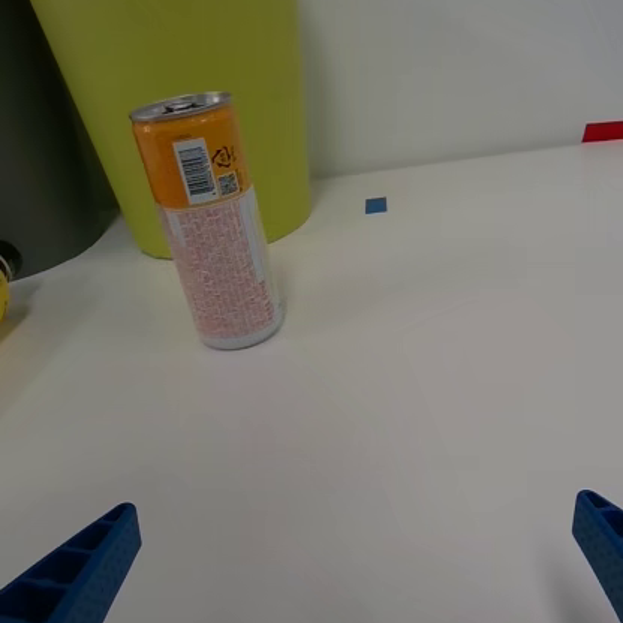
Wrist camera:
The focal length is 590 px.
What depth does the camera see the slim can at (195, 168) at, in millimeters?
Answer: 283mm from the camera.
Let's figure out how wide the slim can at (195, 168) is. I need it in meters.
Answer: Probably around 0.048m.
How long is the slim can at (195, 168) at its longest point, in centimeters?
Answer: Around 13.7cm long.
